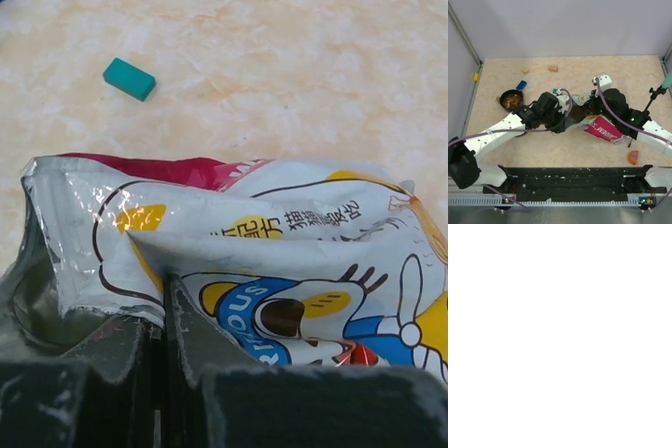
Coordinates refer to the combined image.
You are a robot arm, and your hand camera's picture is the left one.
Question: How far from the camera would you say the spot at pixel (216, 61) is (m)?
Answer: It's 0.429 metres away.

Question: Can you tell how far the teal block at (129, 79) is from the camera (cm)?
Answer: Estimated at 40.3 centimetres.

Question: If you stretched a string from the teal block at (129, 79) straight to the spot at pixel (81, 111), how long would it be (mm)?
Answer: Approximately 60 millimetres.

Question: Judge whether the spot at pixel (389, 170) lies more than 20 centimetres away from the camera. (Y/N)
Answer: Y.

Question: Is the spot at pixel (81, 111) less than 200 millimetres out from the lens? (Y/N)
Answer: N.

